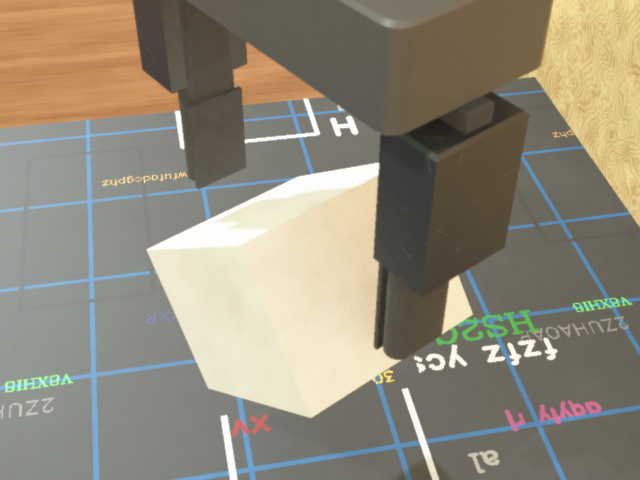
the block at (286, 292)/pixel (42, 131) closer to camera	the block at (286, 292)
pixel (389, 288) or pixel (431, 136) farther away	pixel (389, 288)
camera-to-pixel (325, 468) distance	13.9 in
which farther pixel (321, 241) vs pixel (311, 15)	pixel (321, 241)
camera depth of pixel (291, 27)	8.1 in
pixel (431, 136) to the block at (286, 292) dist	3.1 in
